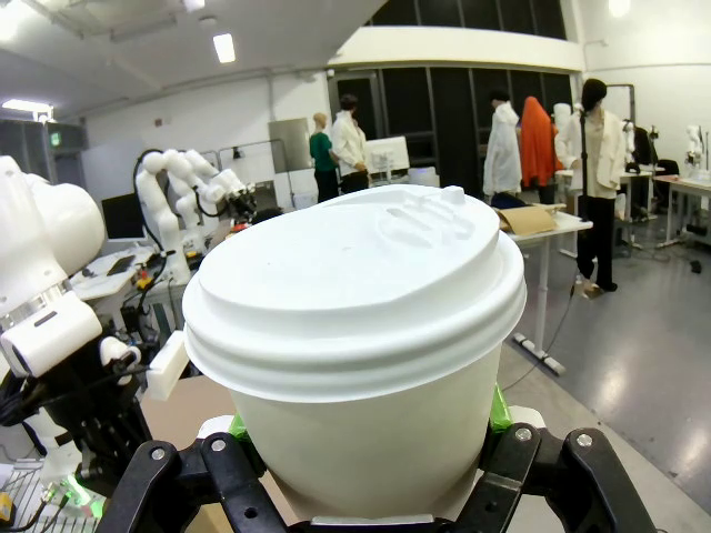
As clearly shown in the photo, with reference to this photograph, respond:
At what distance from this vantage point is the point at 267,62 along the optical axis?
5.03 metres

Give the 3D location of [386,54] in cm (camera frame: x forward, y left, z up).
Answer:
(565.0, -47.2, 345.9)

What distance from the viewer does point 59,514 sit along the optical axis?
0.61 meters

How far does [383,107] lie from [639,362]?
213.34 inches

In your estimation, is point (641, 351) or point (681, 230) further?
point (681, 230)

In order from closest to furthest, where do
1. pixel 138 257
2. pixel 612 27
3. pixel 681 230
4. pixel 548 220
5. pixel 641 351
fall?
1. pixel 548 220
2. pixel 641 351
3. pixel 138 257
4. pixel 681 230
5. pixel 612 27

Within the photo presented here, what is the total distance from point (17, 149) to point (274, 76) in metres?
3.90

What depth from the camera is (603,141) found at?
7.750ft

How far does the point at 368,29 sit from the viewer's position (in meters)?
5.48

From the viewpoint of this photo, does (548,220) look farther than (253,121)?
No

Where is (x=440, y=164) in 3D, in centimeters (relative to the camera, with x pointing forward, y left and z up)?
(643.6, -140.2, 185.4)

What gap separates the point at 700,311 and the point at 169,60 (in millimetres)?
5605

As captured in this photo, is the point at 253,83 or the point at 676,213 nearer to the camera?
the point at 676,213

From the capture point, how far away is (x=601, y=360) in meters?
2.07

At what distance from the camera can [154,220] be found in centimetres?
195.9

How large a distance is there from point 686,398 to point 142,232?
3.67 meters

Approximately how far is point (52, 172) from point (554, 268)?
19.517 feet

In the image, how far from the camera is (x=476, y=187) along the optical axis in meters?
6.64

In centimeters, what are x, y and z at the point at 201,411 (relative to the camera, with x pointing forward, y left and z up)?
(78.2, 32.5, -28.4)

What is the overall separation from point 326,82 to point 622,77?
4.68 metres

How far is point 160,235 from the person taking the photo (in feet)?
6.62

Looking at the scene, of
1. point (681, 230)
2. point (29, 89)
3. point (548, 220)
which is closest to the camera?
point (548, 220)

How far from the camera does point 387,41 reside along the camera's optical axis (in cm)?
558.6
